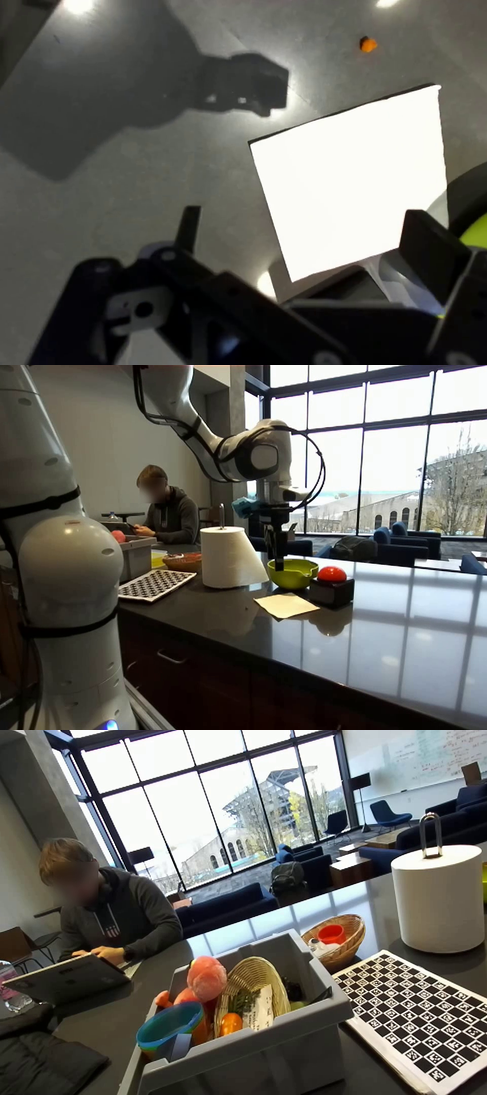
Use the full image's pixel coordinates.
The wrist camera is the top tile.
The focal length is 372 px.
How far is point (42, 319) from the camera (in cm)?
35.6
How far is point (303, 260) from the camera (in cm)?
35.6
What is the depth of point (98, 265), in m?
0.105
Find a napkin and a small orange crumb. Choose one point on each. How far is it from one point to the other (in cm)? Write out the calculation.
Napkin: at (352, 177), depth ≈ 32.9 cm
Small orange crumb: at (368, 44), depth ≈ 28.3 cm
Offset in the image plane ≈ 10.1 cm
Depth offset = 32.9 - 28.3 = 4.6 cm
Straight-line distance = sqrt(offset in the image plane^2 + depth offset^2) = sqrt(10.1^2 + 4.6^2) = 11.1 cm
